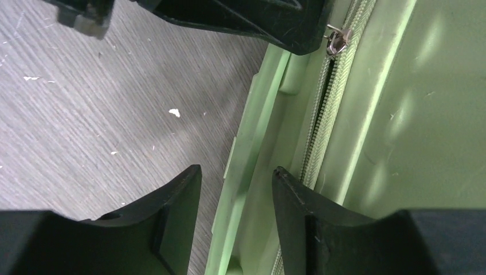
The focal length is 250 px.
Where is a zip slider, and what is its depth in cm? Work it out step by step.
Pixel: (340, 36)
Edge pixels: (333, 56), (339, 29)
Apparent size = √((339 − 333)² + (56 − 29)²) = 28 px
Real size ≈ 1.3 cm
Depth = focal length × real size / apparent size = 250 × 1.3 / 28 = 11.6 cm
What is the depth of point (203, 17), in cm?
8.7
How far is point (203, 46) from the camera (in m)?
0.22
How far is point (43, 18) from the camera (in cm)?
17.3
